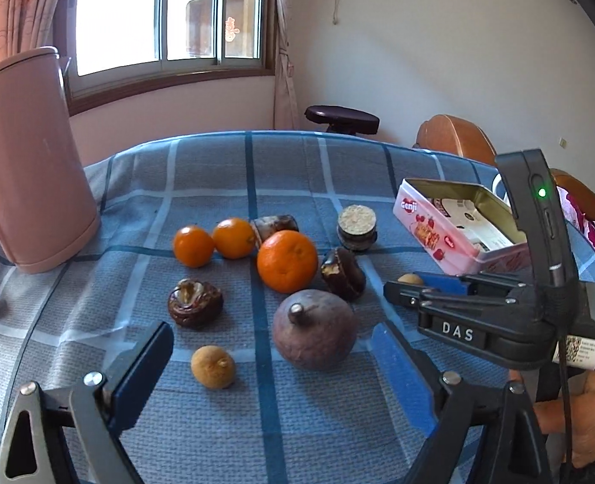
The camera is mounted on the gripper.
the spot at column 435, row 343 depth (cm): 18
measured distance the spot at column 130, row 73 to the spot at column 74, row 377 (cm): 130
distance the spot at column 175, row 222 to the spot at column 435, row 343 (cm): 28
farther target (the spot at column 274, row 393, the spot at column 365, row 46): spot at column 365, row 46
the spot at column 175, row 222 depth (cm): 26
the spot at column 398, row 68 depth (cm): 188
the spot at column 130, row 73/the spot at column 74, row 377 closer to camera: spot at column 74, row 377
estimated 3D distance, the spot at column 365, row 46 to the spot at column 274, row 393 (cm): 263
